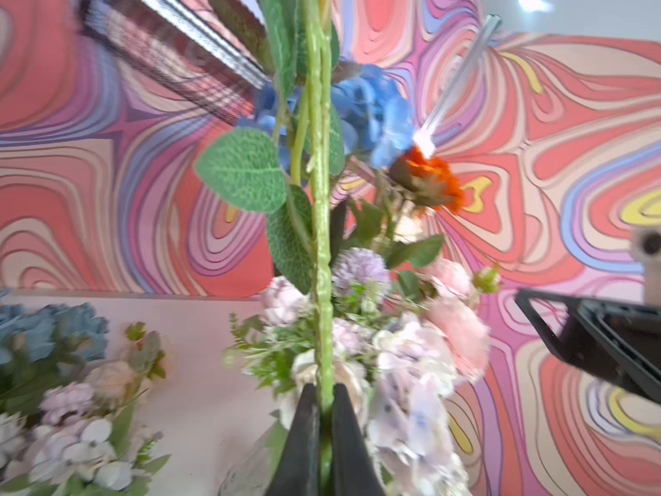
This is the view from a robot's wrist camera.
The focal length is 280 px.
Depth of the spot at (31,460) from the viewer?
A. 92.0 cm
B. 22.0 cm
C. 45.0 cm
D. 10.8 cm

B.

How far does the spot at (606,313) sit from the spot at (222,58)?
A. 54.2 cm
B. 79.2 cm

A.

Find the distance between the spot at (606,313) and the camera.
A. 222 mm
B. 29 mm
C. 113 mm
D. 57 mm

A.

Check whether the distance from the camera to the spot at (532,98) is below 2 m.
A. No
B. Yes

B.

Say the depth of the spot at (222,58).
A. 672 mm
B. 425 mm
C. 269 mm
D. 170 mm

B.

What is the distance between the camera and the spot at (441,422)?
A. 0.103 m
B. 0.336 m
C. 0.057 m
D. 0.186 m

D.

